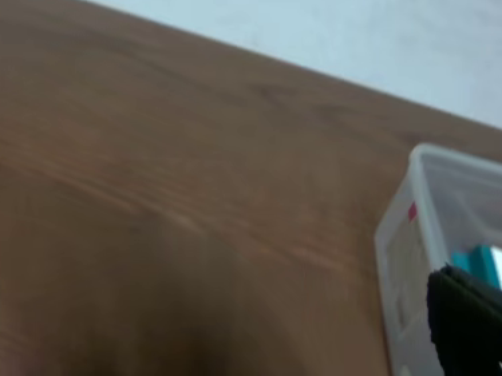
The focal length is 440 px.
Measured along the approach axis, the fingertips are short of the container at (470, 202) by 24 cm.
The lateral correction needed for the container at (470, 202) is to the right.
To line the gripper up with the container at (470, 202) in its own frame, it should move 22 cm to the right and 15 cm down.
